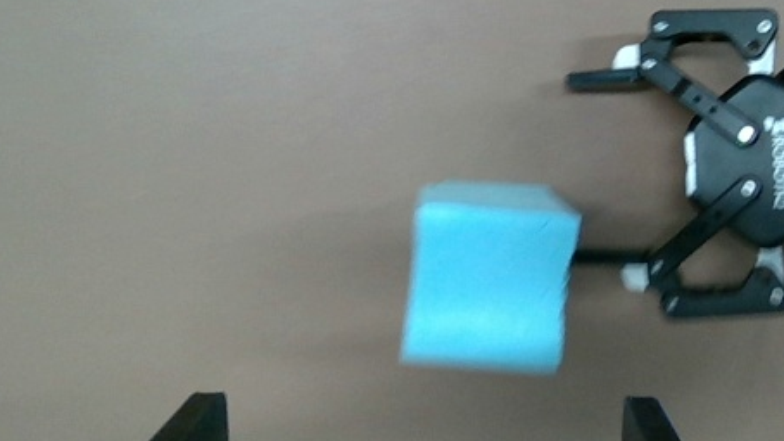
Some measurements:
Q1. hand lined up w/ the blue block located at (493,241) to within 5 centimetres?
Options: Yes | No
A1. Yes

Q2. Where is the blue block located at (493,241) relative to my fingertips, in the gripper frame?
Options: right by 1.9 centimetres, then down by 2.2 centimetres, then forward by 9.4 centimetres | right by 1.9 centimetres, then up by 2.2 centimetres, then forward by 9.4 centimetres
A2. right by 1.9 centimetres, then up by 2.2 centimetres, then forward by 9.4 centimetres

